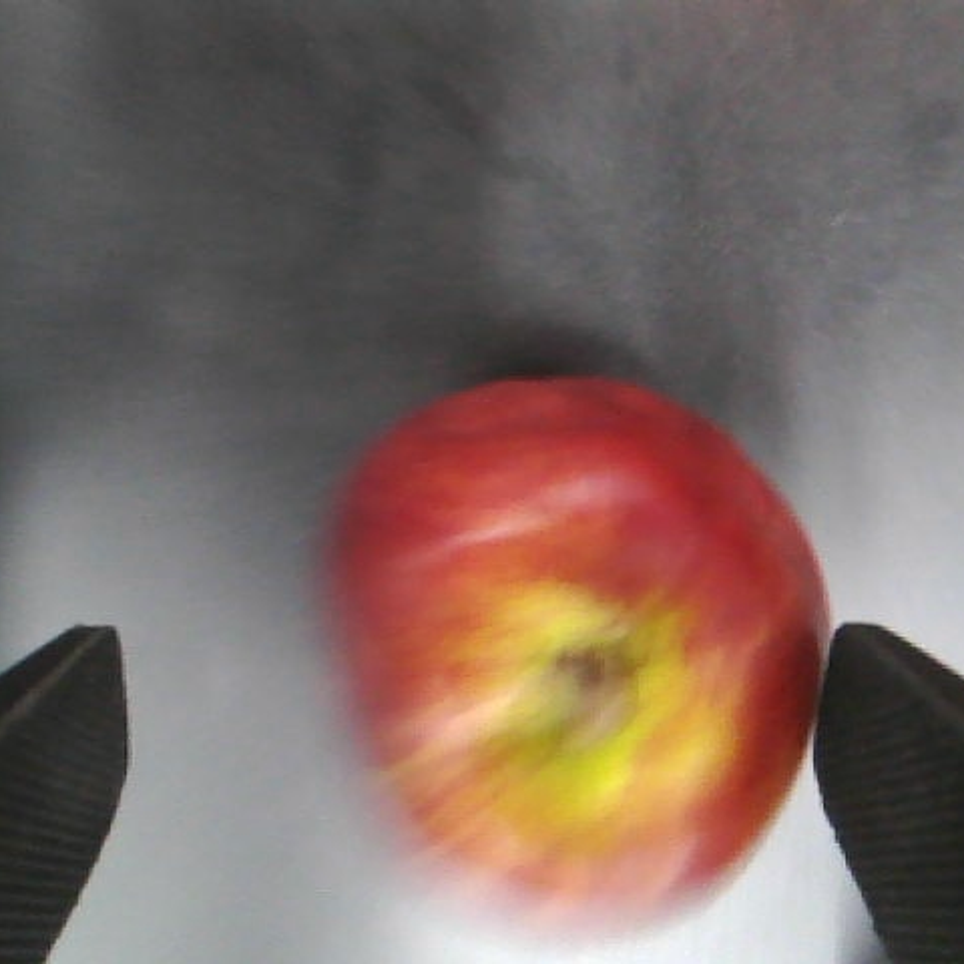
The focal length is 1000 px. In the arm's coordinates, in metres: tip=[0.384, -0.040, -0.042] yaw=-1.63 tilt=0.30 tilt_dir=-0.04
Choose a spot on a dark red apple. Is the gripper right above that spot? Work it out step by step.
Dark red apple: at (581, 603)
Going straight down, the gripper lands at: (478, 701)
Gap right in the picture: about 0.011 m
Gap up in the picture: about 0.014 m
Picture right, in the arm's axes = (cos(yaw), sin(yaw)) = (cos(-1.63), sin(-1.63)) = (-0.059, -0.998)
Picture up, in the arm's axes = (-sin(yaw), cos(yaw)) = (0.998, -0.059)
Move = gap right * picture right + gap up * picture up = 0.011 * (-0.059, -0.998) + 0.014 * (0.998, -0.059) = (0.013, -0.012) m
New position = tip + move = (0.384, -0.040) + (0.013, -0.012) = (0.397, -0.052) m
Distance to move = sqrt(0.013^2 + (-0.012)^2) = 0.018 m
Lined up (within 0.02 m)? 0.018 < 0.02, so yes
